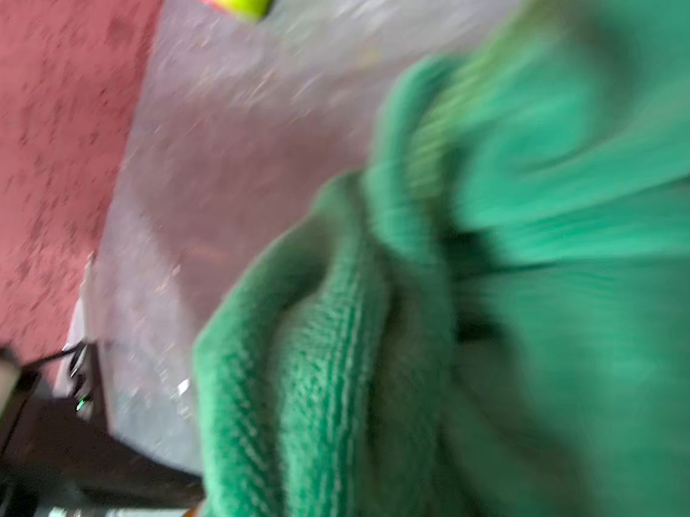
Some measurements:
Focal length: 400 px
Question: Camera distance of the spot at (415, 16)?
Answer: The spot at (415, 16) sits about 0.134 m away.

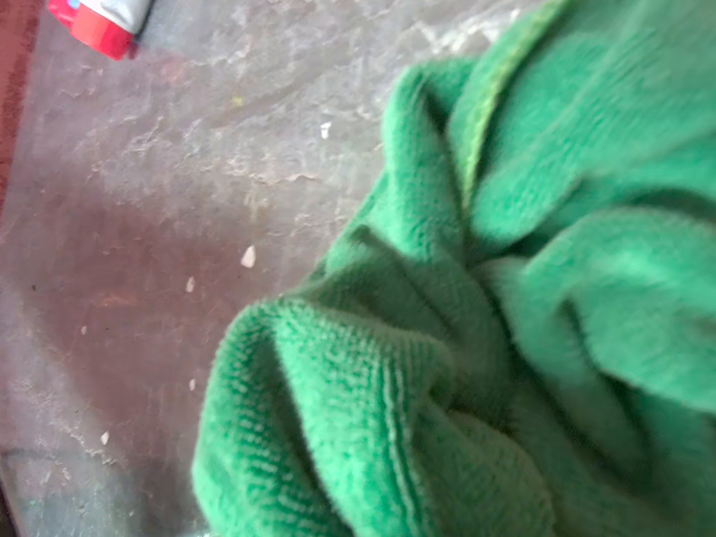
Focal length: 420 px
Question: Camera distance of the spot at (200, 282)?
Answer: The spot at (200, 282) sits about 0.216 m away.

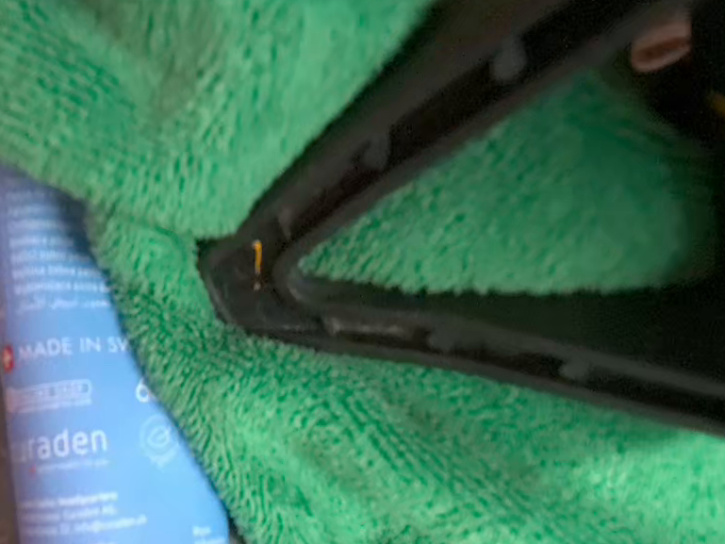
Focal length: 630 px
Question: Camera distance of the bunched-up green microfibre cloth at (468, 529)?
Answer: The bunched-up green microfibre cloth at (468, 529) sits about 0.098 m away.

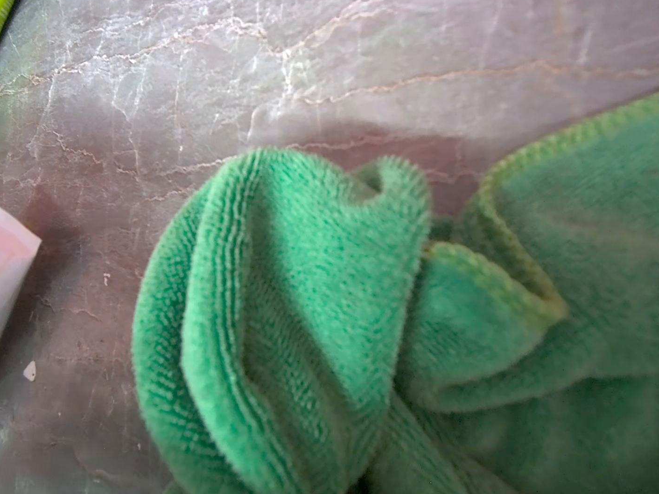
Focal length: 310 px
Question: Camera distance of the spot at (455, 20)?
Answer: The spot at (455, 20) sits about 0.113 m away.

